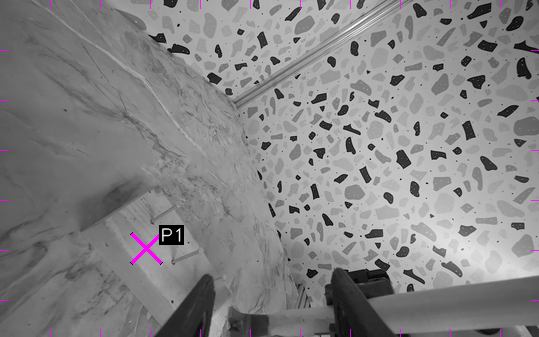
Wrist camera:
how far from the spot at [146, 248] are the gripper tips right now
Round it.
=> roughly 17 cm
